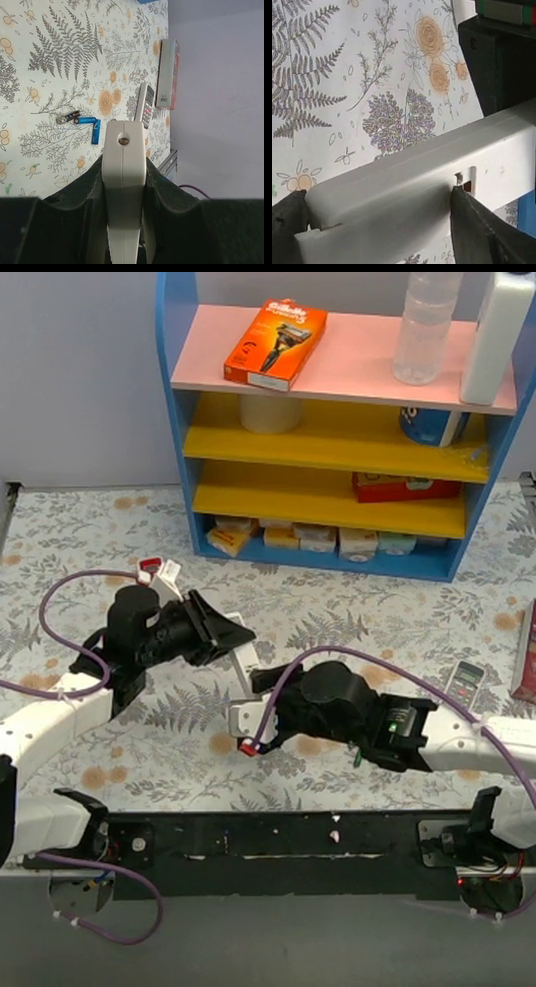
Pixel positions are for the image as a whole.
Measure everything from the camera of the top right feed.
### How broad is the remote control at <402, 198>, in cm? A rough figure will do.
Measured across, the remote control at <402, 198> comes to 4 cm.

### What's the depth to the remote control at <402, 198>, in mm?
From the lens, the remote control at <402, 198> is about 133 mm away.

